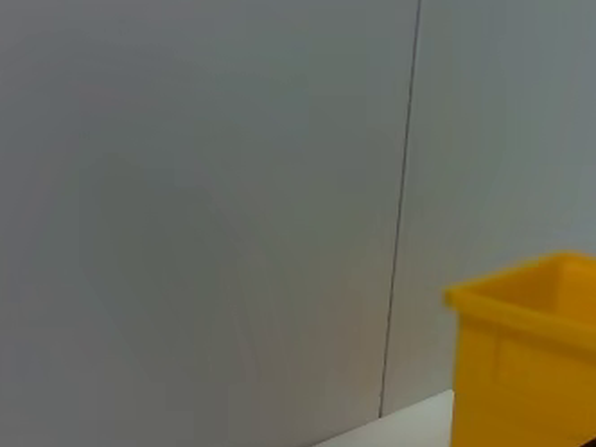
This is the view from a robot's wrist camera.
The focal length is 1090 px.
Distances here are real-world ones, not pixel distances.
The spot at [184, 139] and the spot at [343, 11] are 13.3 centimeters apart.
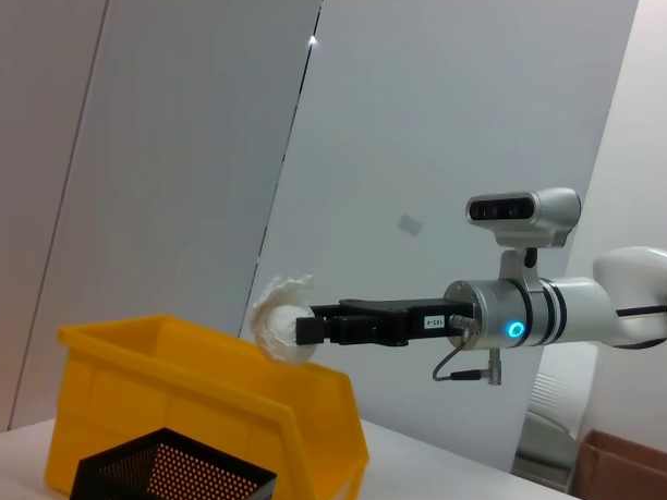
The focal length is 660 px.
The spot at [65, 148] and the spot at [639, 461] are 270.4 centimeters apart.
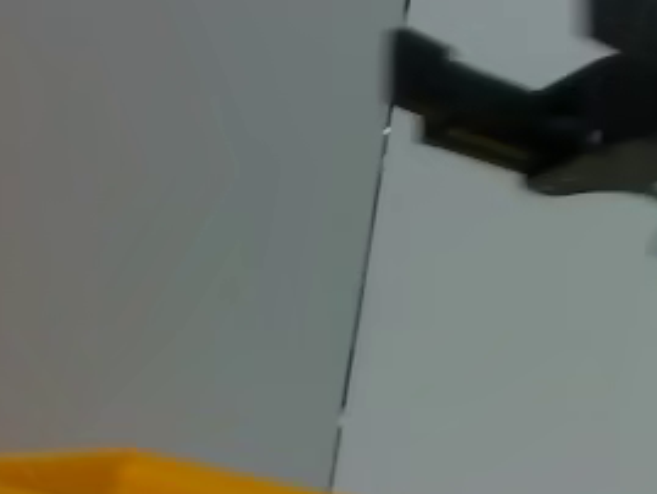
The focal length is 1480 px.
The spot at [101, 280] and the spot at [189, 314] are 8.0 centimeters apart.
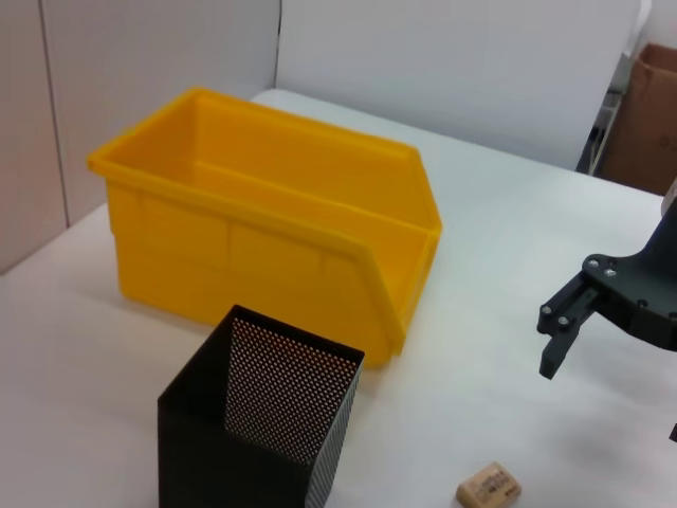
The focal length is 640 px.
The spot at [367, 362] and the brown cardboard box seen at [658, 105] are 230.4 centimeters apart.
